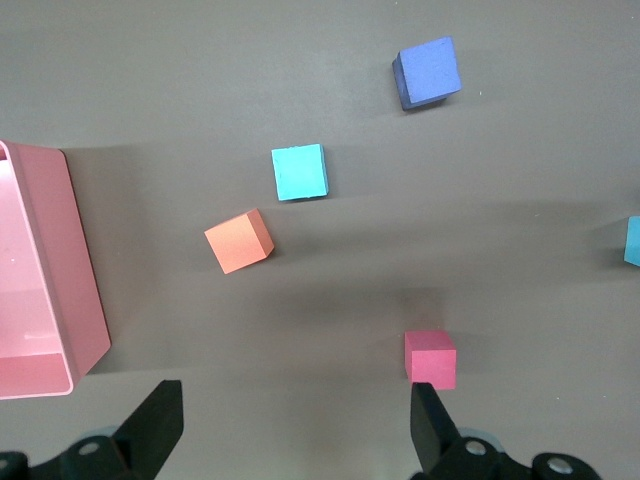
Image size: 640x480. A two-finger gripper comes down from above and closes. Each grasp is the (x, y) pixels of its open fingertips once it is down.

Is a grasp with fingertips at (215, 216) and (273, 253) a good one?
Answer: Yes

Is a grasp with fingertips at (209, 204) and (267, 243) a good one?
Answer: No

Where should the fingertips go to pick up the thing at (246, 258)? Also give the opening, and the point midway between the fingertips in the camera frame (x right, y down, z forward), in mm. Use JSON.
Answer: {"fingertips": [[213, 219], [271, 257]], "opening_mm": 90, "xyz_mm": [-105, -8, 507]}

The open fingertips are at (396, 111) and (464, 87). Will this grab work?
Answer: Yes

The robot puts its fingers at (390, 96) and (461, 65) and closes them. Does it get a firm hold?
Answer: Yes

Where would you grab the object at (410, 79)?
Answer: [[419, 42], [427, 108]]

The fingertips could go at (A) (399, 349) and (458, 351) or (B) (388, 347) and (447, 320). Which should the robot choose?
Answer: A

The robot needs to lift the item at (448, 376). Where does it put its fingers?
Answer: [[401, 368], [459, 346]]

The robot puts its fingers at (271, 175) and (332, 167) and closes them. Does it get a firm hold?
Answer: Yes

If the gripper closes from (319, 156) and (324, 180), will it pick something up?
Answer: No

